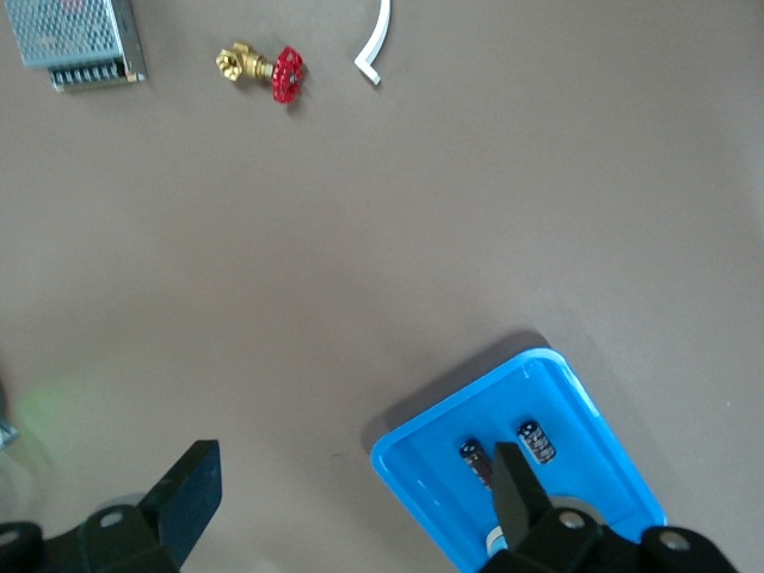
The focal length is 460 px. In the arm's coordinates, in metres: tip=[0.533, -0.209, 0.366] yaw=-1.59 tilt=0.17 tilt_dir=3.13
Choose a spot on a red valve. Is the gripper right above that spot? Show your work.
Red valve: at (288, 71)
Where the gripper would land: (375, 261)
Offset right in the image ≈ -0.077 m
Offset up in the image ≈ 0.195 m
Image right, in the arm's axes = (cos(yaw), sin(yaw)) = (cos(-1.59), sin(-1.59)) = (-0.019, -1.000)
Image up, in the arm's axes = (-sin(yaw), cos(yaw)) = (1.000, -0.019)
Move = offset right × image right + offset up × image up = -0.077 × (-0.019, -1.000) + 0.195 × (1.000, -0.019) = (0.196, 0.073) m
New position = tip + move = (0.533, -0.209) + (0.196, 0.073) = (0.729, -0.136) m
Length of the move = √(0.196² + 0.073²) = 0.209 m
Lined up (within 0.02 m)? 0.209 ≥ 0.02, so no
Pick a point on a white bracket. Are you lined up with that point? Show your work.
White bracket: at (364, 60)
Where the gripper would land: (375, 261)
Offset right in the image ≈ -0.004 m
Offset up in the image ≈ 0.205 m
Image right, in the arm's axes = (cos(yaw), sin(yaw)) = (cos(-1.59), sin(-1.59)) = (-0.019, -1.000)
Image up, in the arm's axes = (-sin(yaw), cos(yaw)) = (1.000, -0.019)
Move = offset right × image right + offset up × image up = -0.004 × (-0.019, -1.000) + 0.205 × (1.000, -0.019) = (0.205, 0.000) m
New position = tip + move = (0.533, -0.209) + (0.205, 0.000) = (0.738, -0.209) m
Length of the move = √(0.205² + 0.000²) = 0.205 m
Lined up (within 0.02 m)? 0.205 ≥ 0.02, so no
